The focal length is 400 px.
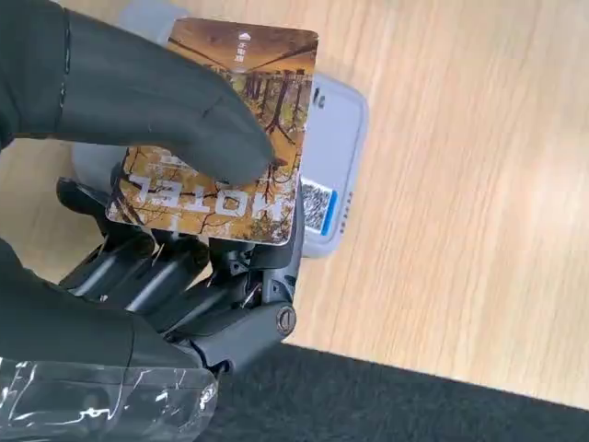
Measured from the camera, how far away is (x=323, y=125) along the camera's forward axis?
0.20m

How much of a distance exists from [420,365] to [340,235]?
0.375 ft

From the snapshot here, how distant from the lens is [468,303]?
0.27 meters

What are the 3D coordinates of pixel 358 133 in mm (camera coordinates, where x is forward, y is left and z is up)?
(207, -32, 44)

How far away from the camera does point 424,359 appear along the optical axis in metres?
0.26

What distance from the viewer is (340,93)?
7.92 inches

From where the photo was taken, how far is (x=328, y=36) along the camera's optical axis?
222 millimetres

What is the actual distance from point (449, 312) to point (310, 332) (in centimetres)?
10.0

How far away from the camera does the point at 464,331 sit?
10.64 inches

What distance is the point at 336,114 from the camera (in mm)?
199

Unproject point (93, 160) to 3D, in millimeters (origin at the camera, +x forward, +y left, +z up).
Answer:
(160, 85, 25)

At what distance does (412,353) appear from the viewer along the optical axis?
25.4cm

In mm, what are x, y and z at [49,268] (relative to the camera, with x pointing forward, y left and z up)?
(173, 113, -22)

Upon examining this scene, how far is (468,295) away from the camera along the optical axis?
0.27 meters

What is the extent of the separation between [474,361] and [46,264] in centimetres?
26.6
